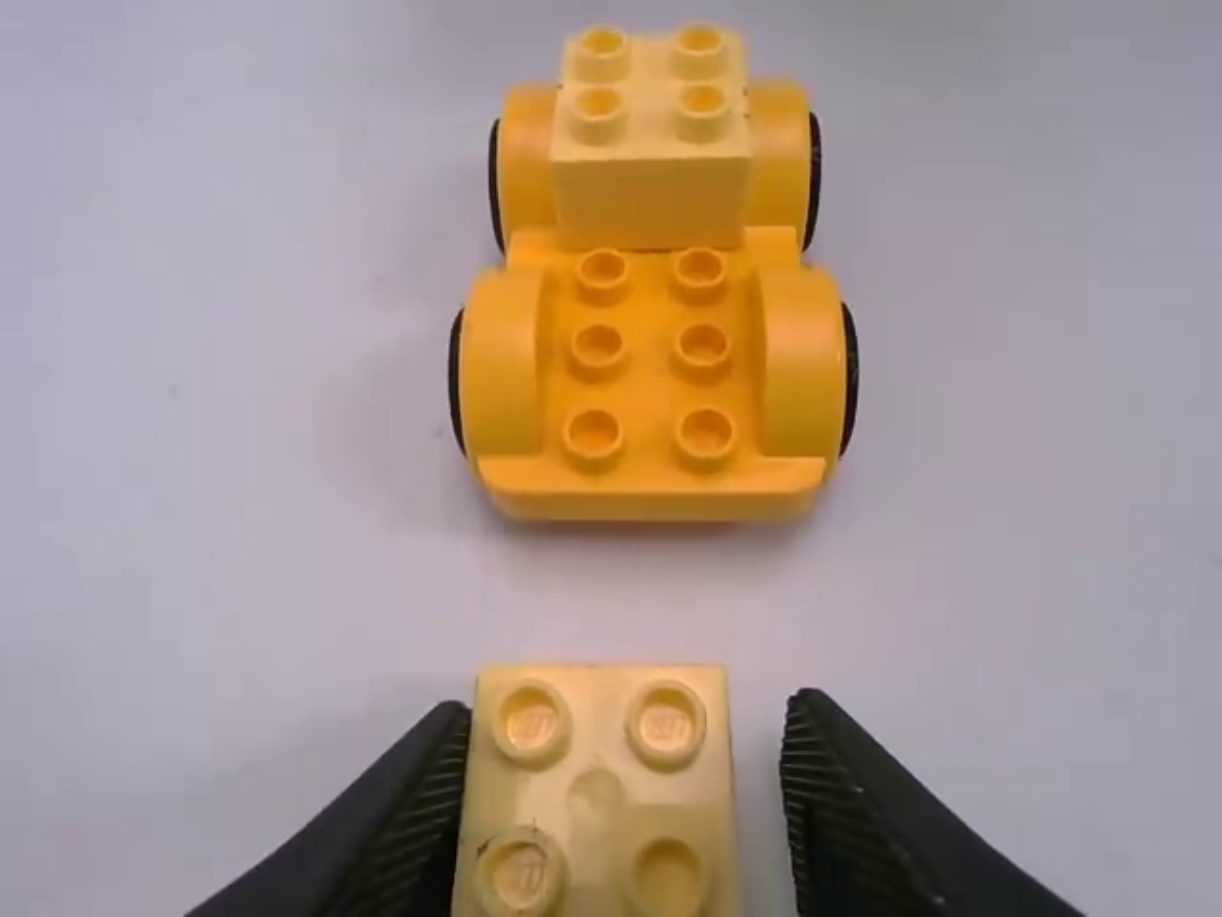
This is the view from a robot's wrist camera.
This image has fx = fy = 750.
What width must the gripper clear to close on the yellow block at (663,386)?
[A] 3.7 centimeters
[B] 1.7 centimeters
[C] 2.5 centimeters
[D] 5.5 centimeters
[D]
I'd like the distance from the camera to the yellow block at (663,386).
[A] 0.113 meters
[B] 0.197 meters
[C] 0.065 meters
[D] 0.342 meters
[A]
